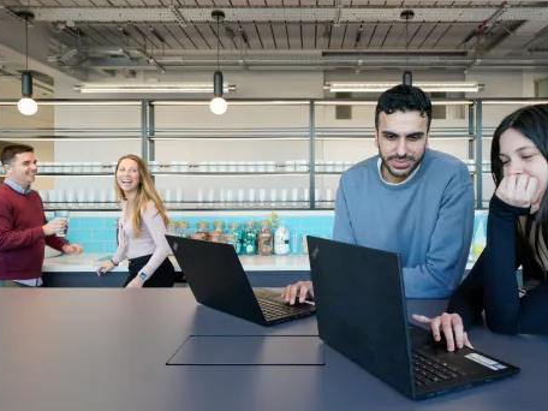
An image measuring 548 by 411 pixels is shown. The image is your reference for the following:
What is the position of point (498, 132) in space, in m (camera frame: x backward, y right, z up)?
(-1.36, 0.62, 0.20)

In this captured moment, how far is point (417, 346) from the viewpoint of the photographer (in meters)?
1.03

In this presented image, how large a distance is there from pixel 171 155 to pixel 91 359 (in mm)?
6719

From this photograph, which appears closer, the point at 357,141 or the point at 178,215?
the point at 178,215

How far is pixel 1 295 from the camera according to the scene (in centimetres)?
173

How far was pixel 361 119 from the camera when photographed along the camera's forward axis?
7.48 meters

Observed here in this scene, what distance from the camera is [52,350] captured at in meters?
1.11

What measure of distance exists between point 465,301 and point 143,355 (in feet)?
2.57

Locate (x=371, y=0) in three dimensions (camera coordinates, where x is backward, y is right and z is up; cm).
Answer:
(-487, 95, 199)

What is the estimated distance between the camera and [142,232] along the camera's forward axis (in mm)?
3297

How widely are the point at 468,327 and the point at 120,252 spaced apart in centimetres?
268

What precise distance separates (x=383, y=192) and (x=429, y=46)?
19.2 feet

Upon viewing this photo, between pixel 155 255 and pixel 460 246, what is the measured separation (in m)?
1.97

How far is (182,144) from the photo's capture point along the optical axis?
7574 mm

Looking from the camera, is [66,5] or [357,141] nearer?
[66,5]

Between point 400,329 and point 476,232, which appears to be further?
point 476,232

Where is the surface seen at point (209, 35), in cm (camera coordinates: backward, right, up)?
(-669, -82, 221)

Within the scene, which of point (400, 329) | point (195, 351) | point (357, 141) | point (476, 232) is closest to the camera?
point (400, 329)

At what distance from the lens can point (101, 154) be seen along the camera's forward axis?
779 cm

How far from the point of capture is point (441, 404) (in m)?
0.78

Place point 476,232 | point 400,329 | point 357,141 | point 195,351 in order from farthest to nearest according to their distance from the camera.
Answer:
point 357,141, point 476,232, point 195,351, point 400,329

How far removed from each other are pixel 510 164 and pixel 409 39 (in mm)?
5919

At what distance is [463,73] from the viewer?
739 centimetres
